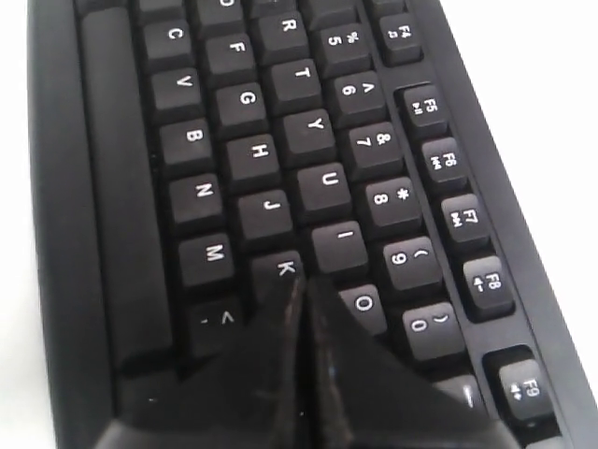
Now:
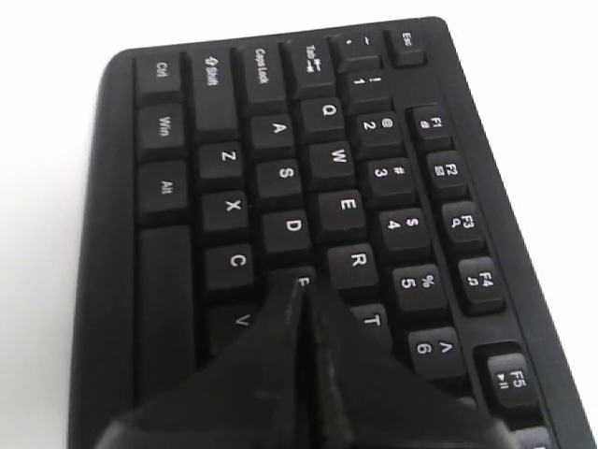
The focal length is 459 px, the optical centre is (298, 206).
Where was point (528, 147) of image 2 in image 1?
out of view
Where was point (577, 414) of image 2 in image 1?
[484, 134]
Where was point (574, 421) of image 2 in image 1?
[481, 139]
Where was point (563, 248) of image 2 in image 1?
[481, 26]
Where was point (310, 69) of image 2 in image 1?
out of view
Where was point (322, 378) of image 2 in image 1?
on the gripper
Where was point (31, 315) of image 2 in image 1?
out of view
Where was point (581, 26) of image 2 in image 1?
out of view
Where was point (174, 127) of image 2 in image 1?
out of view
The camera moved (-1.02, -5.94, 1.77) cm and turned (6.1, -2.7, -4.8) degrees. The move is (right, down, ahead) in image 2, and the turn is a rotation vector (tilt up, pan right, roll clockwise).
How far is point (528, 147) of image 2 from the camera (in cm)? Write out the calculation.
Same point in image 1: out of view, so can't triangulate
Estimated depth ~ 18.2 cm
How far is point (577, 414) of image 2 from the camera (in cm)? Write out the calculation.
Same point in image 1: (484, 134)
Lens distortion: small
With the camera's turn undone = (484, 134) rotated by (-6.1, 2.7, 4.8) degrees = (511, 199)
Disparity in y = 199 - 414 = -215 px
Pixels from centre = 199 - 206 = -7 px
Depth = (focal length * move down - pixels from centre * move ahead) / disparity = (459 * (-5.94) - (-7) * 1.77) / (-215) = (-2726.46 - (-12.39)) / (-215) = -2714.07 / (-215) = 12.6 cm
